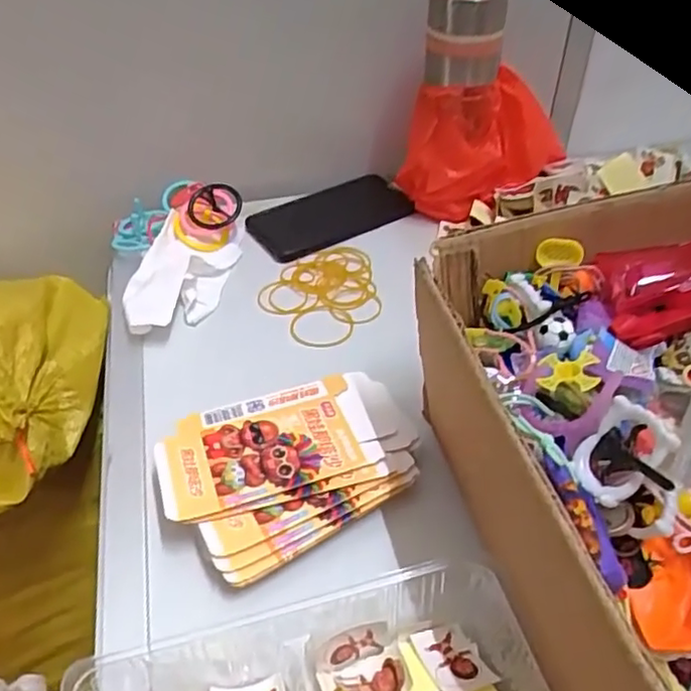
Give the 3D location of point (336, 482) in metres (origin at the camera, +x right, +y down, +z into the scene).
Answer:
(-0.005, 0.081, 0.386)

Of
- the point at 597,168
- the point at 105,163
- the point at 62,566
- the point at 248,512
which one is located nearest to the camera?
the point at 248,512

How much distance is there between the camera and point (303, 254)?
0.601 metres

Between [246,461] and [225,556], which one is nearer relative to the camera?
[225,556]

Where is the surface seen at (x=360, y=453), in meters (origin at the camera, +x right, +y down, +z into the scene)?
(0.009, 0.066, 0.398)

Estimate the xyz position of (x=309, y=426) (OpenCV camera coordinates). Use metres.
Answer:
(-0.023, 0.052, 0.416)

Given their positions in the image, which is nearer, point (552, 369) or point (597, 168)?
point (552, 369)

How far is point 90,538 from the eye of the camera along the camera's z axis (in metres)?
0.696

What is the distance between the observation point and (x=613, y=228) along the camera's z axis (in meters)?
0.390

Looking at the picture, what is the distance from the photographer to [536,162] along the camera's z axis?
0.642m

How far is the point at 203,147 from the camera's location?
600 mm

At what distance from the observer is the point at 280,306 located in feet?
1.808

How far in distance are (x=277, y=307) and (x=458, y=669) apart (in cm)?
31.8

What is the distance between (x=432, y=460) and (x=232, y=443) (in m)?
0.132

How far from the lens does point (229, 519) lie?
374 mm

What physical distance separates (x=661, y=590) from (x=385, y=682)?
0.453 feet

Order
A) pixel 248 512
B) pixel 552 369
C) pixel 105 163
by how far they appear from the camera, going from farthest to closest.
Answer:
pixel 105 163
pixel 248 512
pixel 552 369

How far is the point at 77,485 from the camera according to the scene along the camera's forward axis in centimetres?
67.5

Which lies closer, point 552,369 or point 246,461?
point 552,369

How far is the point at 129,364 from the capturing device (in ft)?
1.690

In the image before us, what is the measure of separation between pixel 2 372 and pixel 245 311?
0.191 m

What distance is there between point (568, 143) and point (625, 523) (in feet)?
1.791

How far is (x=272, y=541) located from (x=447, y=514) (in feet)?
0.406
